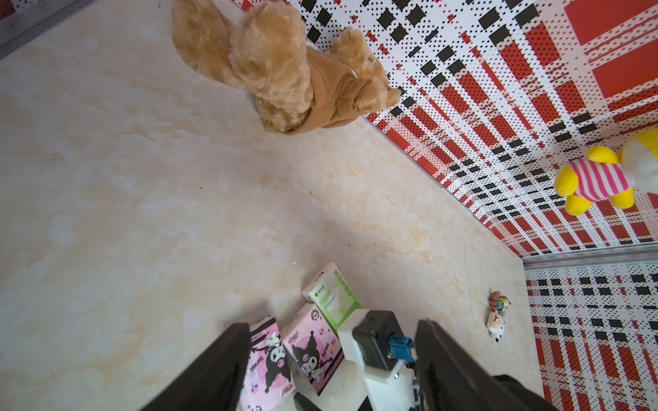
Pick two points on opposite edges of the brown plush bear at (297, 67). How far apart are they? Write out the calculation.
Physical size: about 27.6 cm
Endpoints: (188, 65), (383, 69)
Size in pixels = sqrt((383 - 188)^2 + (69 - 65)^2) = 195 px
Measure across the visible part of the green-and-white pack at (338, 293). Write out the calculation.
Physical size: about 4.9 cm
Endpoints: (320, 309), (348, 285)
Size in pixels = sqrt((348 - 320)^2 + (309 - 285)^2) = 37 px
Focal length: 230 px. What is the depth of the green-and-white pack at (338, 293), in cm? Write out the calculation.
Depth = focal length * physical size / size in pixels = 230 * 4.9 / 37 = 30.5 cm
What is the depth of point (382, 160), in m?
0.489
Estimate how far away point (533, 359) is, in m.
0.642
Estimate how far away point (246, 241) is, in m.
0.280
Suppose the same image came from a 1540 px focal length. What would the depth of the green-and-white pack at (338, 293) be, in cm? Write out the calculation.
Depth = focal length * physical size / size in pixels = 1540 * 4.9 / 37 = 203.9 cm
